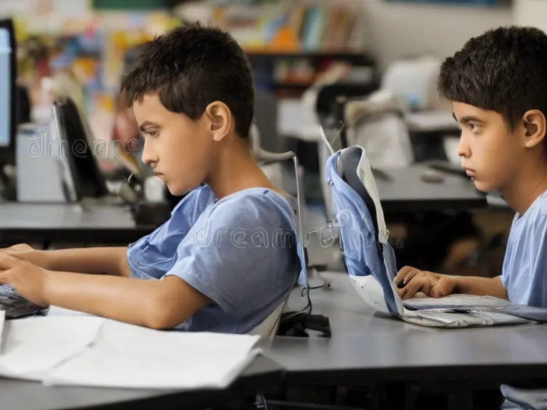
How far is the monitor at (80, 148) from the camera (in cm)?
309.2
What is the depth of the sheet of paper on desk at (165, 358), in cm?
194.6
